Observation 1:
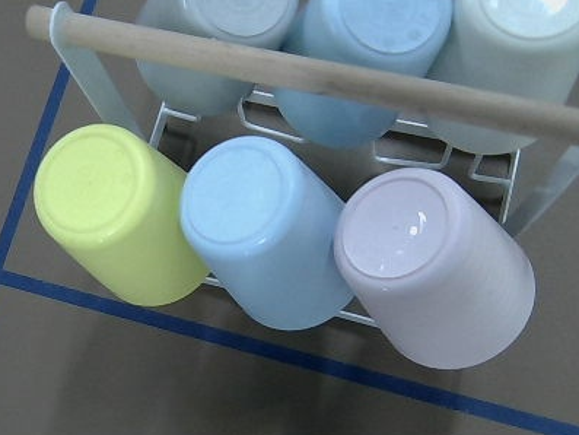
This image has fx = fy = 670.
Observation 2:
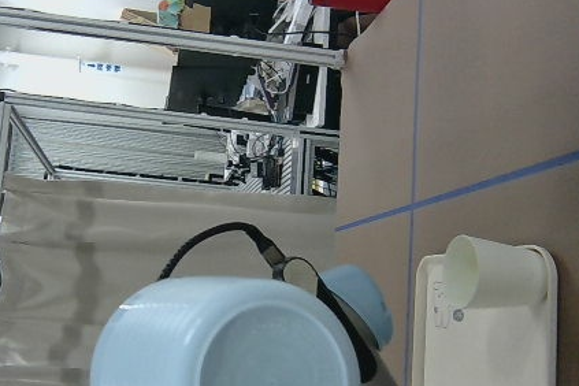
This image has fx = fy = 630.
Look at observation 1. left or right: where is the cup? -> Right
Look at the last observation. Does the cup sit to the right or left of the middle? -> Right
